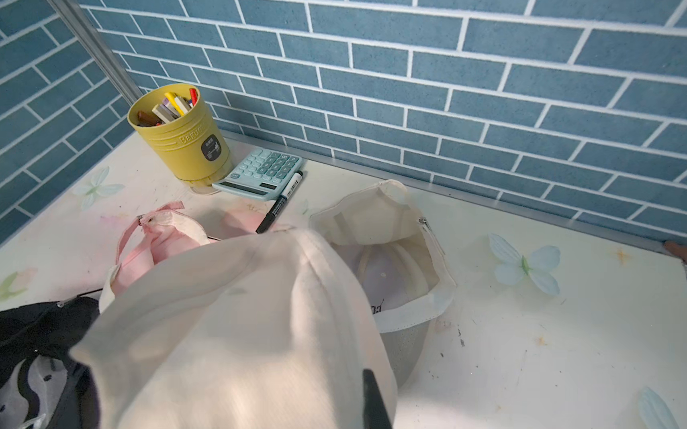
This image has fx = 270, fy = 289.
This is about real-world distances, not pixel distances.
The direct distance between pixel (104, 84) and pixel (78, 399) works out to 669 mm.
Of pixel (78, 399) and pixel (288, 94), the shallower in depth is pixel (78, 399).
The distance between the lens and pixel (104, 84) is 687 mm.
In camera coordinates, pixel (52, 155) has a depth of 634 mm.
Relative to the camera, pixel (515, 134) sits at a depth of 409 mm.
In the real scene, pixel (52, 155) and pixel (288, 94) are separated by 566 mm, point to point.
